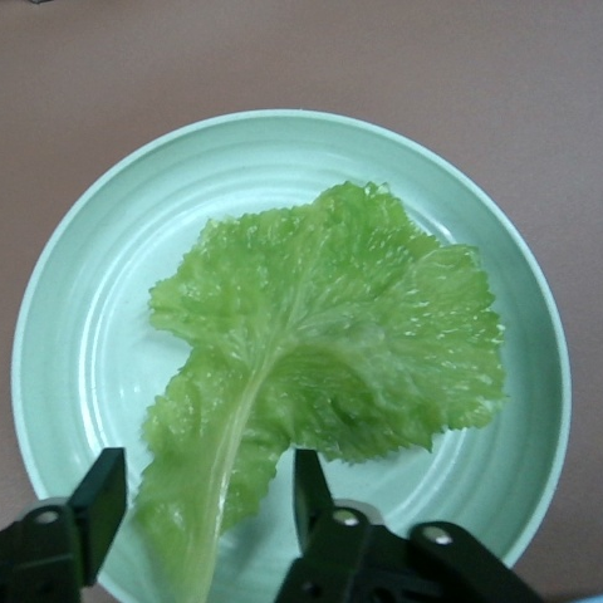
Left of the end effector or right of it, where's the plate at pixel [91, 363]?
left

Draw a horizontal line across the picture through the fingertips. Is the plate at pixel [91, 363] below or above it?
above

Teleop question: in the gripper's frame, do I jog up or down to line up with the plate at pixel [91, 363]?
up

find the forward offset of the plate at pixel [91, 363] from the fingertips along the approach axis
about 26mm

